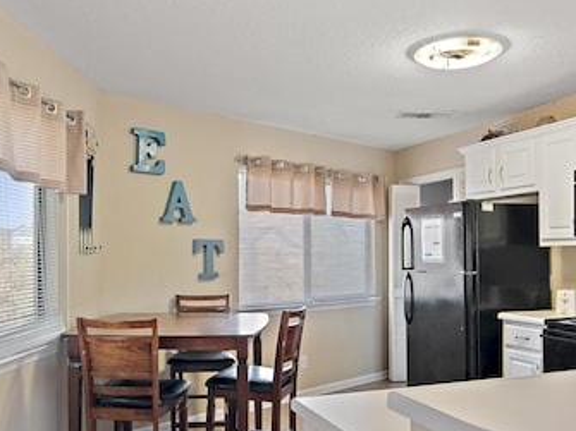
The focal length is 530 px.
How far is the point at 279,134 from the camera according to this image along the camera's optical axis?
465cm

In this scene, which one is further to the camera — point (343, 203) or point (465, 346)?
point (343, 203)

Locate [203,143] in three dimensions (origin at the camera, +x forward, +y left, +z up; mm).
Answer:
(4165, 655, 551)

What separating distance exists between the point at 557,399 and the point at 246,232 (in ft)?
12.1

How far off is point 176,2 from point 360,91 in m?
1.61

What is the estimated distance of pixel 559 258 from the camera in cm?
389

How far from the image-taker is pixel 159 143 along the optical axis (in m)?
3.90

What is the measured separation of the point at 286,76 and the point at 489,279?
1.97 m

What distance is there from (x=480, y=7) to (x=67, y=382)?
110 inches

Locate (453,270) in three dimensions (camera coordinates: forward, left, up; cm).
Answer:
(393, -121, -41)

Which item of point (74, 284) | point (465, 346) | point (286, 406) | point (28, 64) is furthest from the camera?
point (286, 406)

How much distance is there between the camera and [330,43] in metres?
2.86

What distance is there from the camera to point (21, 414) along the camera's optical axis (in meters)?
2.44

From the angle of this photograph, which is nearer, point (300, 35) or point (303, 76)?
point (300, 35)

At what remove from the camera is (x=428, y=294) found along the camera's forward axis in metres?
4.15

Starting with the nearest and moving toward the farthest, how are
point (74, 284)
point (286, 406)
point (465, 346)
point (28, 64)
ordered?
point (28, 64) < point (74, 284) < point (465, 346) < point (286, 406)

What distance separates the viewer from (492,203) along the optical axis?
12.6ft

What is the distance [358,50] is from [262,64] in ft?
1.85

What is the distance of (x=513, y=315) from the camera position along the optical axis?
3577mm

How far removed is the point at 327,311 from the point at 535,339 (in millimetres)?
1929

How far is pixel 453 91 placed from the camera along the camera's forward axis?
145 inches

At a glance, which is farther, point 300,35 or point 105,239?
point 105,239

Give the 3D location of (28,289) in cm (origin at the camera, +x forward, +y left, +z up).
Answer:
(268, 133, -38)
